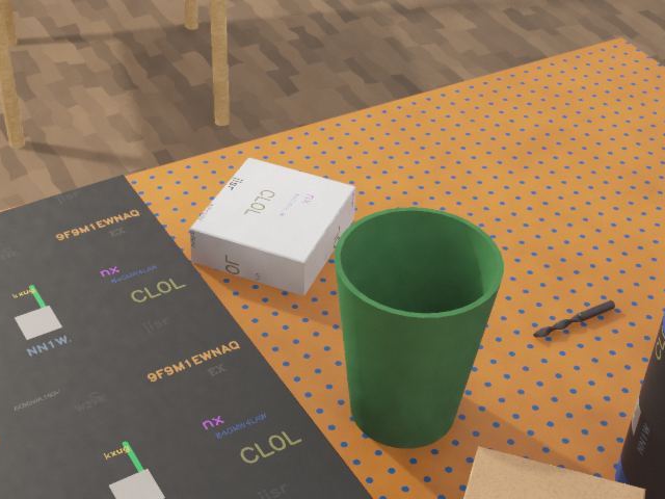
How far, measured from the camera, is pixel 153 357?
557 millimetres

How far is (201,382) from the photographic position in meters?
0.55

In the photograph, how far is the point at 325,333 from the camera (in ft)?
2.13

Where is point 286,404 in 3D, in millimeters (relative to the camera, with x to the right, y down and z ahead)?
(-22, 75, 535)

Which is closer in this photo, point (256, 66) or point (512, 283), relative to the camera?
point (512, 283)

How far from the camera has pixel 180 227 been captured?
0.72 metres

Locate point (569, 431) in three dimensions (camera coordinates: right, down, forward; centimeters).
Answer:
(12.9, 9.9, 59.7)

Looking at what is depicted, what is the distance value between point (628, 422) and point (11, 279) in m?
0.34

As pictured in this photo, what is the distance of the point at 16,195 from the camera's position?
1921mm

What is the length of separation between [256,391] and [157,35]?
1925 millimetres

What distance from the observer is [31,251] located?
0.62 meters

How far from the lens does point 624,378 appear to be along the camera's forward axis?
62.8 cm

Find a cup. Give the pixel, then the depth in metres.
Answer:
(409,348), 0.523 metres

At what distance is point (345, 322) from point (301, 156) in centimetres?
26.4

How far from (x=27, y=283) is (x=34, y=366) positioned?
0.06m

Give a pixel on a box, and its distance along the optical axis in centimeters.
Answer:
(273, 226), 68.0 centimeters

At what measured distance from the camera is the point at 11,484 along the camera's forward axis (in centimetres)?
49.4

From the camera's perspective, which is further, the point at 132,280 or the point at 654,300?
the point at 654,300
